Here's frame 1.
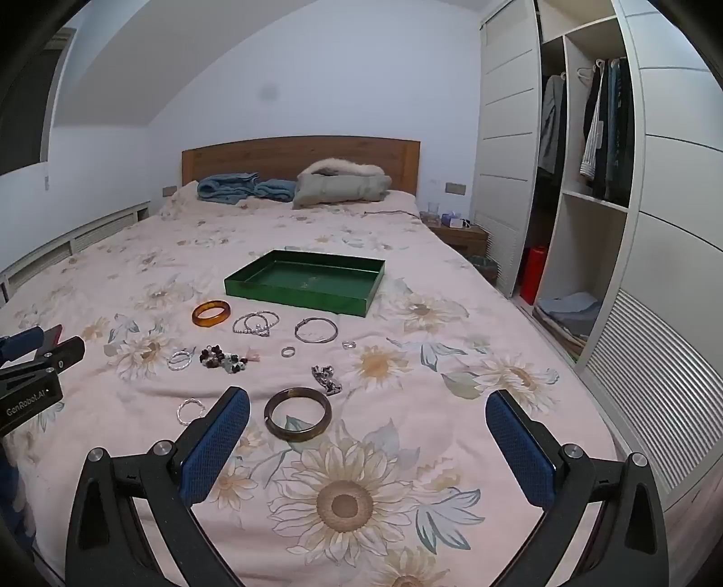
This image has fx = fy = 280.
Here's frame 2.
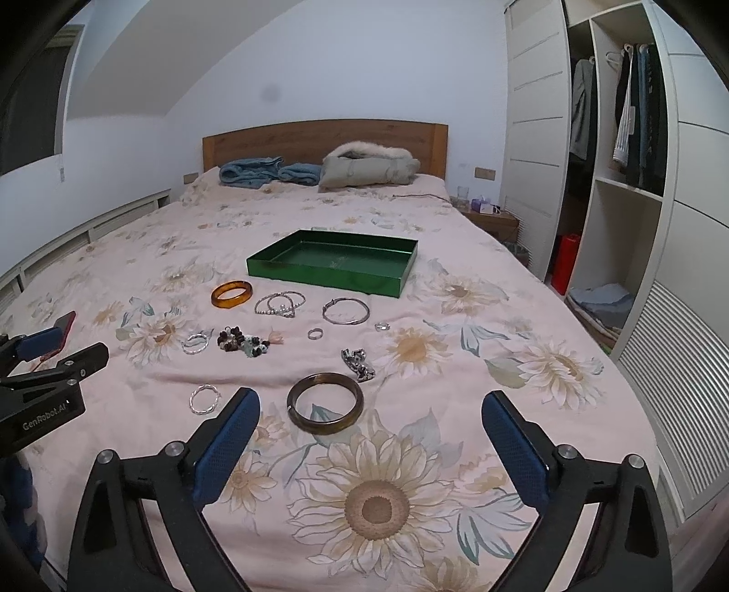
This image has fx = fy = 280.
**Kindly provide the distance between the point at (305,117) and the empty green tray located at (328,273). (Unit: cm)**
179.9

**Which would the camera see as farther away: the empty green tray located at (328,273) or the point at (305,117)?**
point at (305,117)

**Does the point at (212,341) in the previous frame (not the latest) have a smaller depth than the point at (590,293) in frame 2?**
yes

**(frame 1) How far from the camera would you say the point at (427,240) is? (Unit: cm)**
101.7

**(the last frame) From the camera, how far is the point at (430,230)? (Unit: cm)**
84.1

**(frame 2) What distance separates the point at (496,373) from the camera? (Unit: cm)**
29.4

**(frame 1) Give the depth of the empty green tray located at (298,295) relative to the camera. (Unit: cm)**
49.3

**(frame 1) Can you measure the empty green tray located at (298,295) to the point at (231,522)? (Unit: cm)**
38.7

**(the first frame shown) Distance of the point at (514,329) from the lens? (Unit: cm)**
46.5

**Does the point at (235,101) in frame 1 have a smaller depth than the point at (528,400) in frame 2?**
no

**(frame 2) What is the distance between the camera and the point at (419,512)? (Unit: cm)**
17.4

